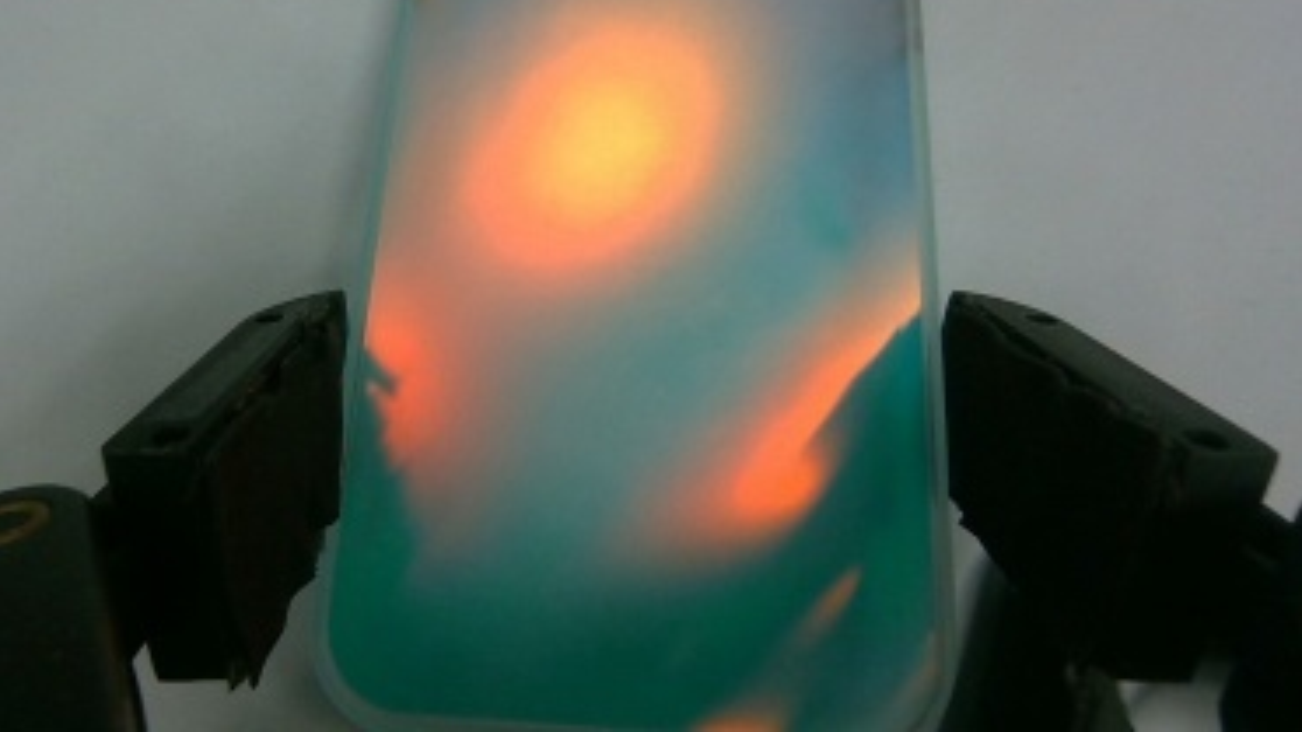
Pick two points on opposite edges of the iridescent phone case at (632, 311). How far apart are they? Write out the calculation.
True size ≈ 6.5 cm
Opposite edges: (365, 311), (929, 311)
Size in the image = 929 − 365 = 564 px
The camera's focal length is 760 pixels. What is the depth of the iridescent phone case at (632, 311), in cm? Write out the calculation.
Distance from the camera = focal length × true size ÷ size in the image = 760 × 6.5 ÷ 564 = 8.8 cm
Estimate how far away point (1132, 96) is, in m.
0.114
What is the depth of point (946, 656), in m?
0.080
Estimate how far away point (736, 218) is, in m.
0.086
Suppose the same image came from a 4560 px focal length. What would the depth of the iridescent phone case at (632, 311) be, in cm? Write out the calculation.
Distance from the camera = focal length × true size ÷ size in the image = 4560 × 6.5 ÷ 564 = 52.6 cm
